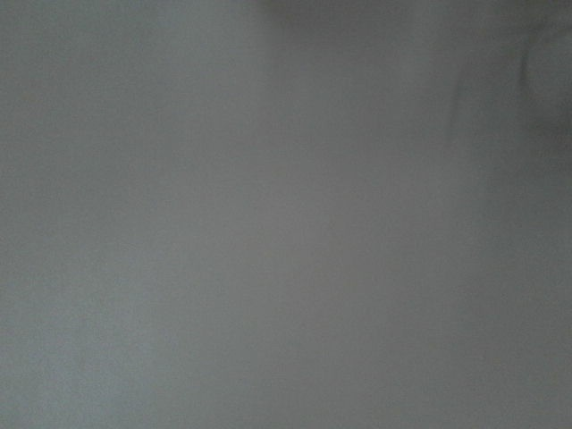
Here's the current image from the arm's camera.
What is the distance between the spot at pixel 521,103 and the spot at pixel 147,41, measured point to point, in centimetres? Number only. 29.4
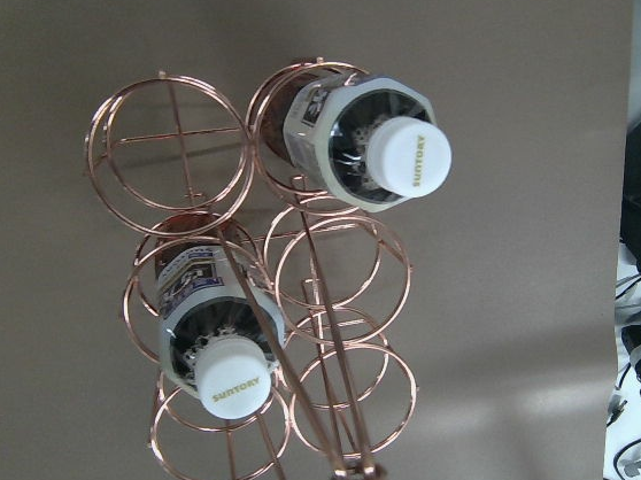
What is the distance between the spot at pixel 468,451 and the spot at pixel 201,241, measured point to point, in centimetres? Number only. 37.3
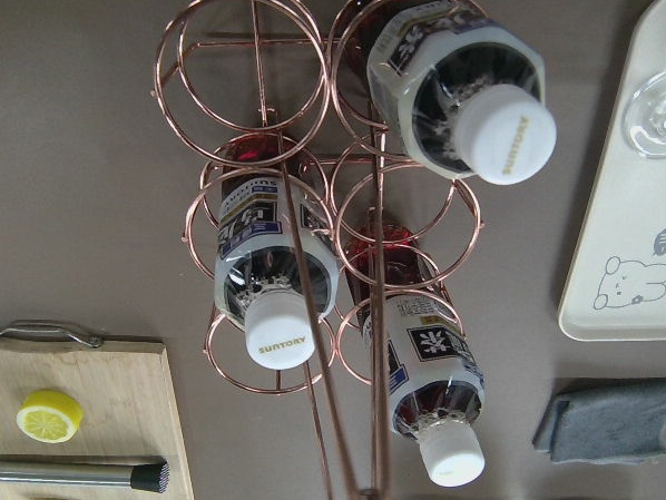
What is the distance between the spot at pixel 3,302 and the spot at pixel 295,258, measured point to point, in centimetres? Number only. 36.2
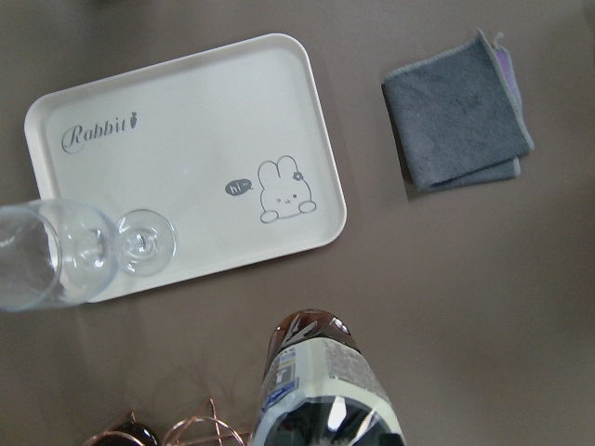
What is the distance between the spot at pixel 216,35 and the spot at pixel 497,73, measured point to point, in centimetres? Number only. 29.1
